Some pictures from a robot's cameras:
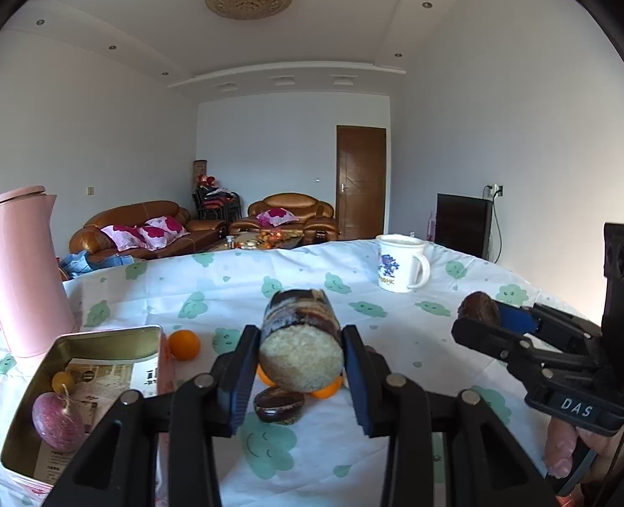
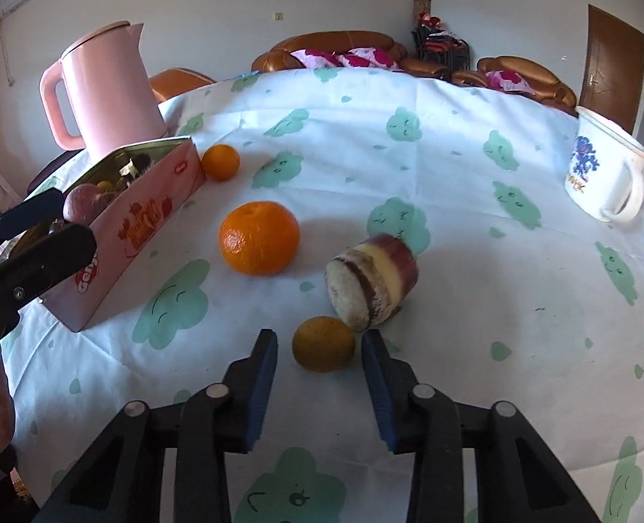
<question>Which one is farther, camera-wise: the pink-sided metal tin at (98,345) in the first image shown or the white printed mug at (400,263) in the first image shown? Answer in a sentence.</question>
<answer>I'd go with the white printed mug.</answer>
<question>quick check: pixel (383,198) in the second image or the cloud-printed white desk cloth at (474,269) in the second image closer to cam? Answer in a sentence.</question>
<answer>The cloud-printed white desk cloth at (474,269) in the second image is in front.</answer>
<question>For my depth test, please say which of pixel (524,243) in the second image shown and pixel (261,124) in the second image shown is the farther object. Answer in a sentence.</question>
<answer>Pixel (261,124) in the second image shown is the farther one.</answer>
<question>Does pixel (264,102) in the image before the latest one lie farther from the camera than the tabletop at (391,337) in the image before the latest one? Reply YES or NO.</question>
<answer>YES</answer>
